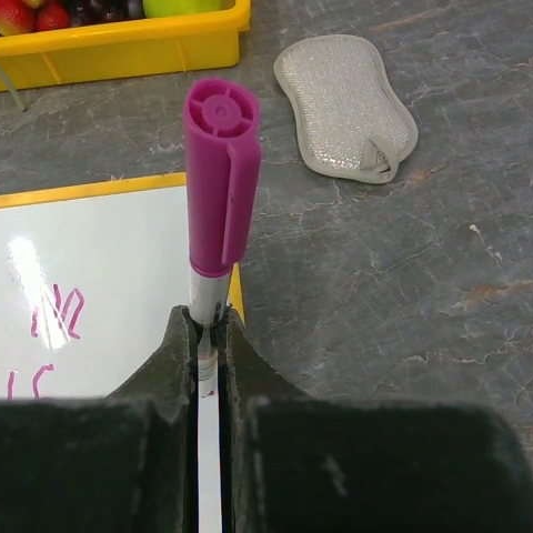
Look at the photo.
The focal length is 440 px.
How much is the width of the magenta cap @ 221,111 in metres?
0.012 meters.
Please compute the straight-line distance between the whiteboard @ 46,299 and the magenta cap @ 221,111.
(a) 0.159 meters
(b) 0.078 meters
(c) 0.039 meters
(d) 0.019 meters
a
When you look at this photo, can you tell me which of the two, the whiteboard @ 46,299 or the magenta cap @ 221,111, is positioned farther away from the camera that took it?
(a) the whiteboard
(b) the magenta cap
a
